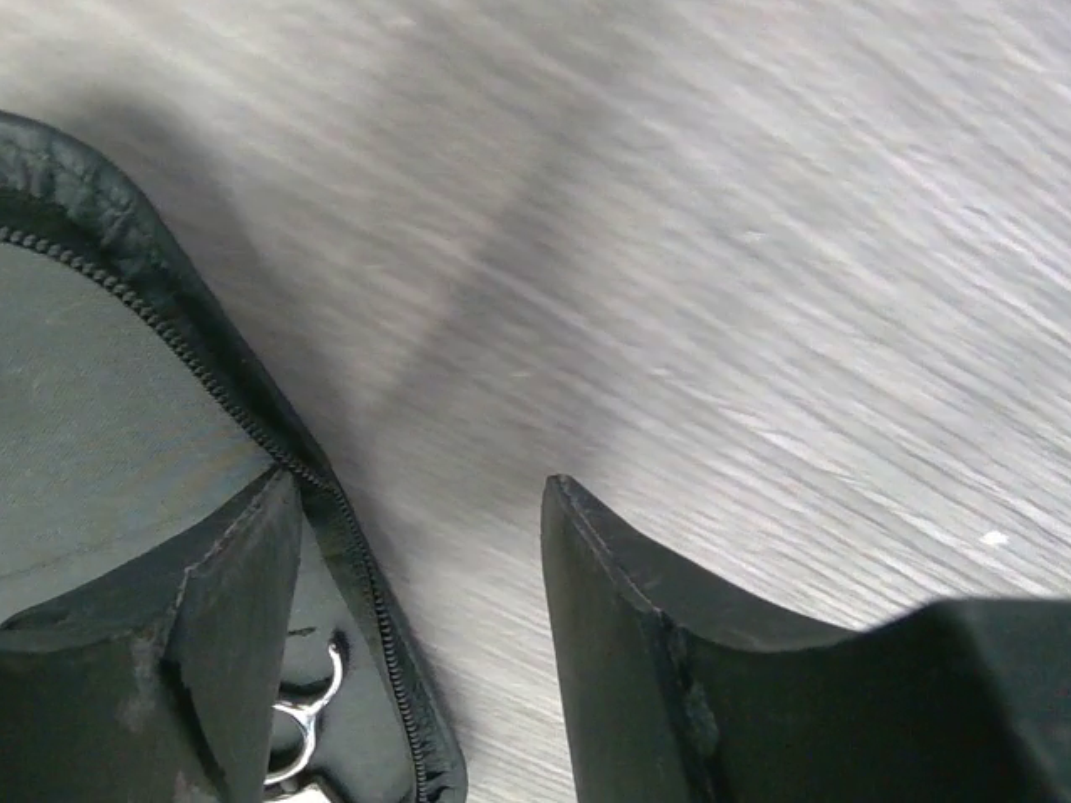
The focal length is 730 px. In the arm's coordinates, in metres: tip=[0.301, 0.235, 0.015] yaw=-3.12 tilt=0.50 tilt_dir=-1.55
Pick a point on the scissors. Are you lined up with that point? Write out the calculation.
Scissors: pixel (304, 709)
Going straight down, the gripper lands at: (425, 475)
Offset right in the picture ≈ -0.029 m
Offset up in the picture ≈ -0.063 m
Picture right, in the arm's axes = (cos(yaw), sin(yaw)) = (cos(-3.12), sin(-3.12)) = (-1.000, -0.022)
Picture up, in the arm's axes = (-sin(yaw), cos(yaw)) = (0.022, -1.000)
Move = offset right × picture right + offset up × picture up = -0.029 × (-1.000, -0.022) + (-0.063) × (0.022, -1.000) = (0.028, 0.064) m
Goal = tip + move = (0.301, 0.235) + (0.028, 0.064) = (0.329, 0.299) m
Length of the move = √(0.028² + 0.064²) = 0.070 m
Lined up (within 0.02 m)? 0.070 ≥ 0.02, so no
